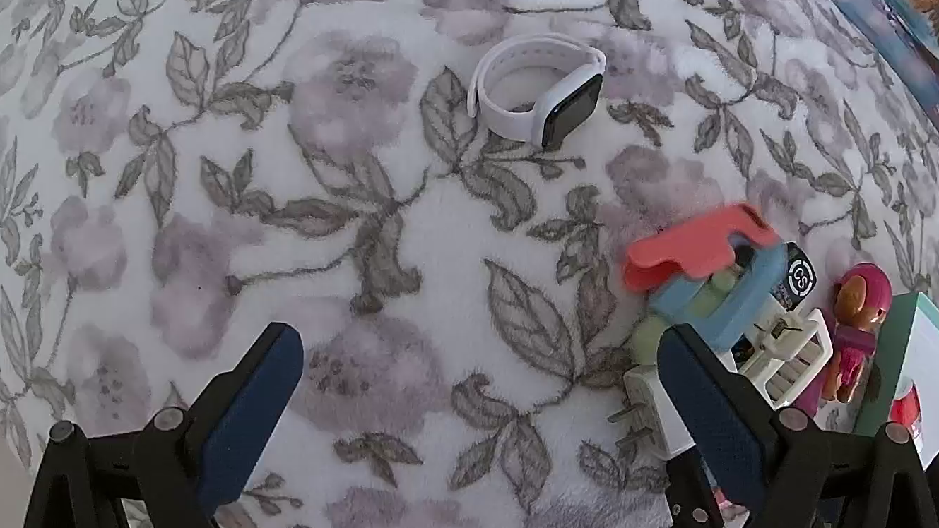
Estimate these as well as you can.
<question>How much is the width of the white watch at (x=567, y=103), in centimeters?</question>
<answer>5.5</answer>
<question>How far is the white watch at (x=567, y=103) from me, looking through this camera, in centimeters?</question>
<answer>17.3</answer>
